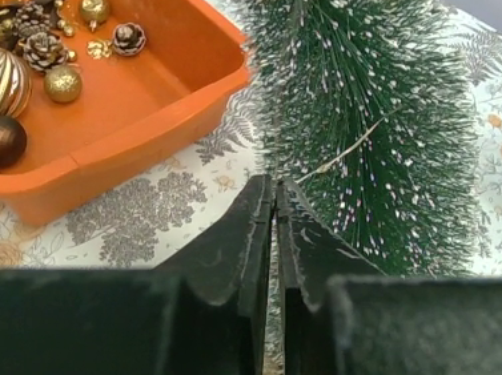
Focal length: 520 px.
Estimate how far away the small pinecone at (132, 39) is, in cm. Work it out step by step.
True size ≈ 3.8 cm
Edge pixels: (112, 39), (145, 39)
Apparent size = 145 - 112 = 33 px
Distance from the camera = focal length * true size / apparent size = 520 * 3.8 / 33 = 59.9 cm
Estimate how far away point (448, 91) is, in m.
0.199
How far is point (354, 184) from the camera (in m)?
0.205
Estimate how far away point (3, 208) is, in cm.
46.7
